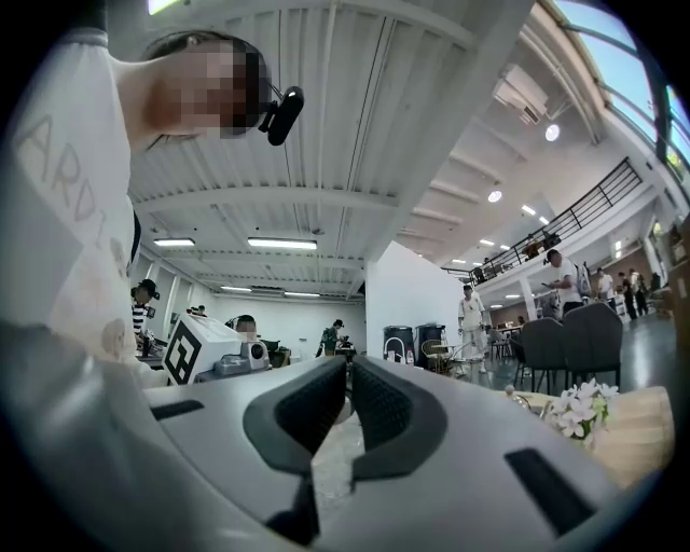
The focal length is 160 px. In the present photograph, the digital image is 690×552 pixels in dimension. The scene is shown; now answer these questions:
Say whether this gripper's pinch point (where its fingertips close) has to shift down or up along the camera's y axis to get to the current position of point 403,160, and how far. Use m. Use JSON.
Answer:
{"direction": "up", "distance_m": 1.335}

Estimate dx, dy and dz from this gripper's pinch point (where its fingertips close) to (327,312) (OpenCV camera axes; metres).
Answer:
(-0.688, 1.183, 5.188)

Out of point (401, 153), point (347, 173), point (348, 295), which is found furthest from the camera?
point (348, 295)

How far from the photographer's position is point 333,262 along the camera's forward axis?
372.2 centimetres

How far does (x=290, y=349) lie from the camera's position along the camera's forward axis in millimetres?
4754

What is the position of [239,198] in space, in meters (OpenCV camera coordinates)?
(-1.445, -1.017, 1.821)

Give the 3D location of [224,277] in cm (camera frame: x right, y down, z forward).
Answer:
(-392.9, 8.4, 445.8)

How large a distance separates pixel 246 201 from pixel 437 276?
4595 millimetres

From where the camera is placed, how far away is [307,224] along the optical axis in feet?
8.553

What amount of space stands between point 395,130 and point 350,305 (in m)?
4.924

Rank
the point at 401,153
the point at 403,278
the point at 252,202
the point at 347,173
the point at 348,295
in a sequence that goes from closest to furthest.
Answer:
1. the point at 401,153
2. the point at 347,173
3. the point at 252,202
4. the point at 403,278
5. the point at 348,295

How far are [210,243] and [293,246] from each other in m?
2.248

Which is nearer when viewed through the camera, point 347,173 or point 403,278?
point 347,173

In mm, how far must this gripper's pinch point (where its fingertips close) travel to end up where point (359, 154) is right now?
1954

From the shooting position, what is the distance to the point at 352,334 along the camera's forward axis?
518.5 cm

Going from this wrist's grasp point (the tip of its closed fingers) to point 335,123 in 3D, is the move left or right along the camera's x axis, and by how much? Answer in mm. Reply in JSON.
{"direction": "left", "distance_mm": 109}

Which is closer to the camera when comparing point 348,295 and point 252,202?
point 252,202

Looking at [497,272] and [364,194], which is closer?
[364,194]

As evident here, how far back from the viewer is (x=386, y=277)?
11.836ft

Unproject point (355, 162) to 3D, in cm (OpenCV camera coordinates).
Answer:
(7.9, -125.8, 159.9)

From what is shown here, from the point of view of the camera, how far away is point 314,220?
251.1 centimetres

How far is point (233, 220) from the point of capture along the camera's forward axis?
7.815 feet

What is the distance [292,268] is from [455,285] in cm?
466.9

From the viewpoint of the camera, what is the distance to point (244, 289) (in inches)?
183.60

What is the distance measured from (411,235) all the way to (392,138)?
674.0 centimetres

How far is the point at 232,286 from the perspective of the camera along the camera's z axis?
452.0 cm

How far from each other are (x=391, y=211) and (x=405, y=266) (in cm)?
210.8
